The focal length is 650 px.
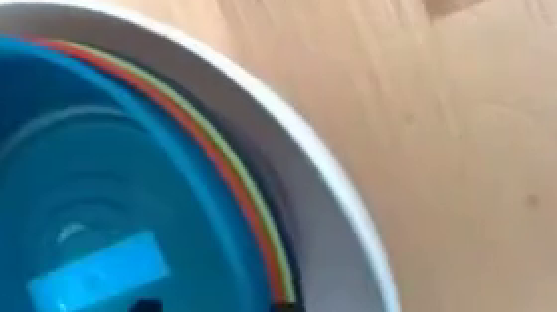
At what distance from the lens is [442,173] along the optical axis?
0.535 ft

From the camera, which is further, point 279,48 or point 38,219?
point 279,48

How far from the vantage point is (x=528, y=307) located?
6.35 inches

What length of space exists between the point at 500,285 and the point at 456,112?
42 mm

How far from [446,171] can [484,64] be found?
0.03 metres

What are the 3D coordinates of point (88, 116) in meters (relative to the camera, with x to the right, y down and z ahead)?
(-0.039, -0.008, 0.128)

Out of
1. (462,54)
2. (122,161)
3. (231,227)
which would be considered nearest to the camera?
(231,227)

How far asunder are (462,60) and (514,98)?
1.4cm

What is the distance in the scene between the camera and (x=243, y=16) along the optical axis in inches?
6.74

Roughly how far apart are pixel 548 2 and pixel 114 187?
0.330 ft

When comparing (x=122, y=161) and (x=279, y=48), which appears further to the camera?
(x=279, y=48)

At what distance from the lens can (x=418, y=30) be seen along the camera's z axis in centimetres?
16.1

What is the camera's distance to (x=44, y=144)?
0.430ft

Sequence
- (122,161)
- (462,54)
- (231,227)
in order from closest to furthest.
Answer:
(231,227)
(122,161)
(462,54)

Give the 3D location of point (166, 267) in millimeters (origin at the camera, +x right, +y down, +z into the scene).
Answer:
(-23, 23, 129)

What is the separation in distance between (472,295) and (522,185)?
28 millimetres

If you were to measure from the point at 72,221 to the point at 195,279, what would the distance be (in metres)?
0.03

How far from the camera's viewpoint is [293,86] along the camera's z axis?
170 mm

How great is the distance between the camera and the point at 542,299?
0.526ft

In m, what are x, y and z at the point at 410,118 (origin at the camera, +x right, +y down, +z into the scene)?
(0.030, -0.008, 0.163)

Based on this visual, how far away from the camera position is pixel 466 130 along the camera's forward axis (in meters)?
0.16

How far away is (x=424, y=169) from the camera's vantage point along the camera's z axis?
16.4 centimetres

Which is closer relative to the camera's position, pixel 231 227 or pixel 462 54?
pixel 231 227
